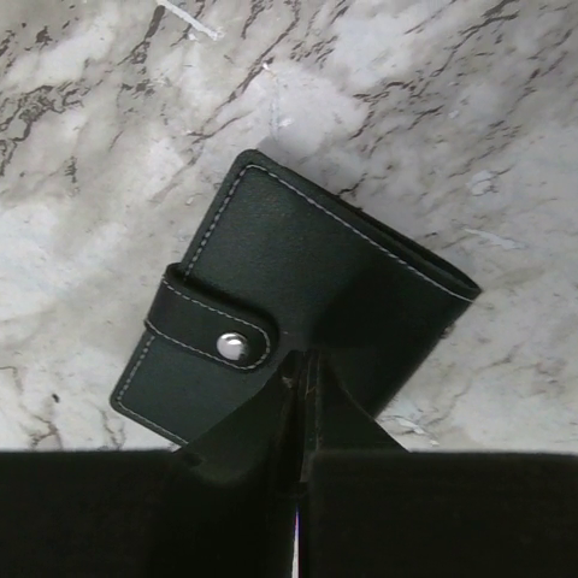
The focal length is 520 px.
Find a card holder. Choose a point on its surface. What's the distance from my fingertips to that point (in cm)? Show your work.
Where the fingertips would meet: at (305, 360), depth ≈ 14.9 cm
Card holder: at (299, 277), depth ≈ 15.1 cm
Ahead = object depth − fingertip depth = 15.1 − 14.9 = 0.2 cm
Right of the fingertips ≈ -0.2 cm
Down from the fingertips ≈ -2.4 cm
Total distance = √(ahead² + right² + down²) = √(0.2² + (-0.2)² + (-2.4)²) = 2.4 cm
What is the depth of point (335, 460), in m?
0.034
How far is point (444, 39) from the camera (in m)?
0.133
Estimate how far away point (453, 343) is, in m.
0.174
